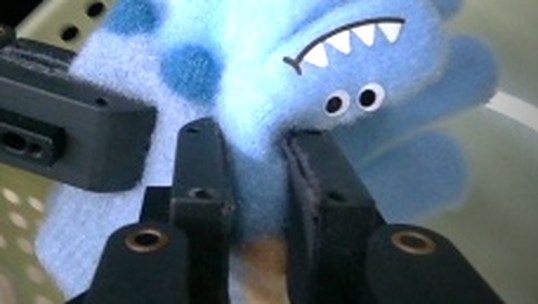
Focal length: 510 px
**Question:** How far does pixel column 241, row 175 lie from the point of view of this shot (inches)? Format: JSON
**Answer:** {"estimate_in": 3.7}

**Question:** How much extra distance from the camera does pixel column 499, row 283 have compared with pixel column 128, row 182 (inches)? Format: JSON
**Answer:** {"estimate_in": 2.5}

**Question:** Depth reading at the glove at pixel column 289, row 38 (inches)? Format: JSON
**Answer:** {"estimate_in": 3.8}

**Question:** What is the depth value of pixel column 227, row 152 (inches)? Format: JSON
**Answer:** {"estimate_in": 3.8}

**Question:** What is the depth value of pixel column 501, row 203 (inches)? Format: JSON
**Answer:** {"estimate_in": 7.4}

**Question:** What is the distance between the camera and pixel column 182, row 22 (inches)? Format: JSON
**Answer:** {"estimate_in": 4.3}

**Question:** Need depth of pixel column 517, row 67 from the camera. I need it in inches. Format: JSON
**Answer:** {"estimate_in": 8.0}

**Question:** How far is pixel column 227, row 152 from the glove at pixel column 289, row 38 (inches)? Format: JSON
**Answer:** {"estimate_in": 1.0}

